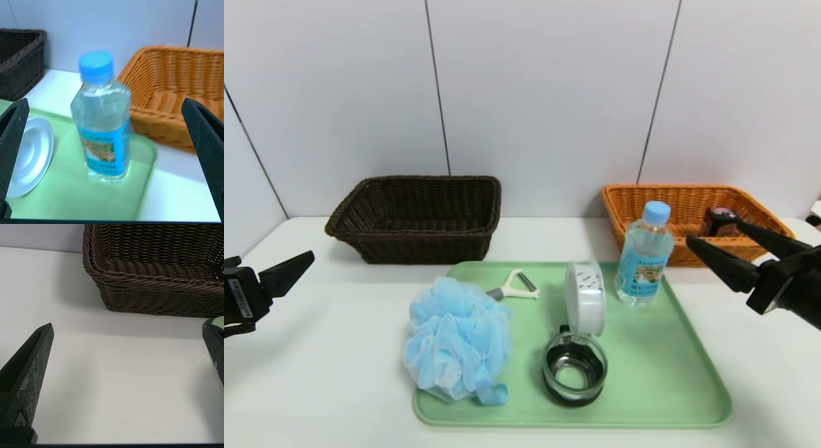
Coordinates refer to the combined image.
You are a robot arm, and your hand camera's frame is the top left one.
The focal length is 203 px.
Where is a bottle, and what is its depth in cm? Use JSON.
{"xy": [101, 121], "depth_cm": 19.7}
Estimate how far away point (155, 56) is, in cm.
38.0
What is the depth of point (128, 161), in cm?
27.5
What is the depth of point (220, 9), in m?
0.309
